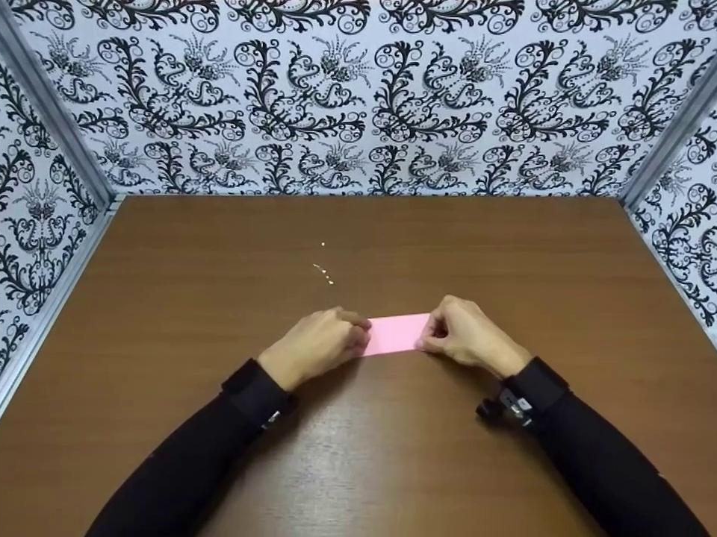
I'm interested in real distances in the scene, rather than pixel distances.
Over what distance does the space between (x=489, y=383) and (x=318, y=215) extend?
1.585 feet

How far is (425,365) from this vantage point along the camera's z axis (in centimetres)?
61.0

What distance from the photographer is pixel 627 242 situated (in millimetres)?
794

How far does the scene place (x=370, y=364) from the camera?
2.008 ft

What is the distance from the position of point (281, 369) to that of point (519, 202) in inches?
26.85

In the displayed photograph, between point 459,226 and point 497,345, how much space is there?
37.3cm

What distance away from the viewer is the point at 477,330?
547 millimetres

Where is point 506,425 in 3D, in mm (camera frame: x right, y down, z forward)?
(200, 212, 535)

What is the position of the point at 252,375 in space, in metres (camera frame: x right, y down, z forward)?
(-0.132, 0.133, 0.483)

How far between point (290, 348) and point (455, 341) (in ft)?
0.775

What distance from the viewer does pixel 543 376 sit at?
49.5 centimetres

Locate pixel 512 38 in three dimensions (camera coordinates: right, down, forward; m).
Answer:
(0.254, -0.378, 0.647)

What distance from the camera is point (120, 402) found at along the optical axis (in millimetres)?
675

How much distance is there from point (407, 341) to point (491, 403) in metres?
0.154

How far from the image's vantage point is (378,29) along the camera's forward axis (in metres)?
0.626

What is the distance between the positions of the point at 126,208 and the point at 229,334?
389mm

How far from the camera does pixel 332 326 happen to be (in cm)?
53.6

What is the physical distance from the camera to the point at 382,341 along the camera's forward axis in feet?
2.091
